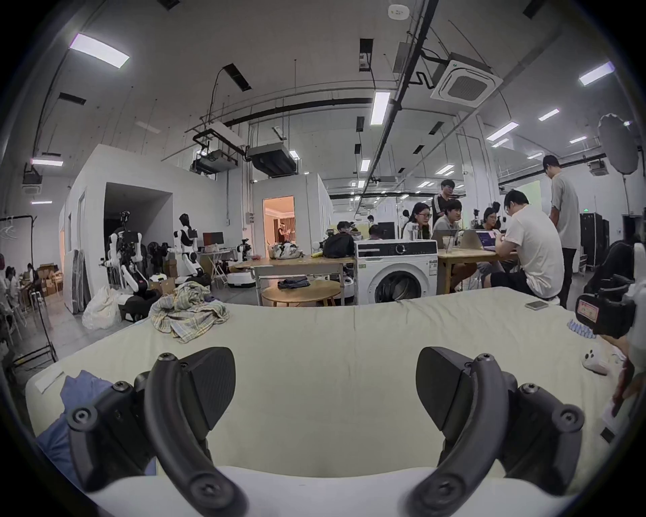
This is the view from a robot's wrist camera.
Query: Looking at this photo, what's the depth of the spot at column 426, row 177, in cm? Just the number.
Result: 730
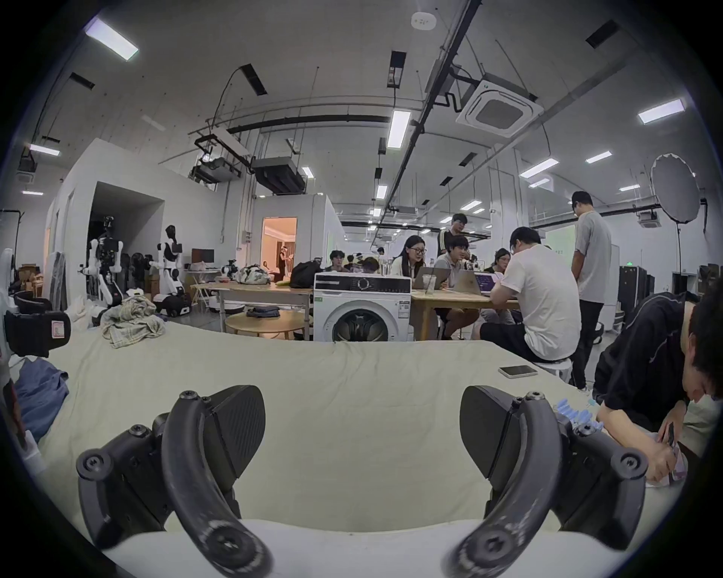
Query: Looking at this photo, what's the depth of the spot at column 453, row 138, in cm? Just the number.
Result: 512
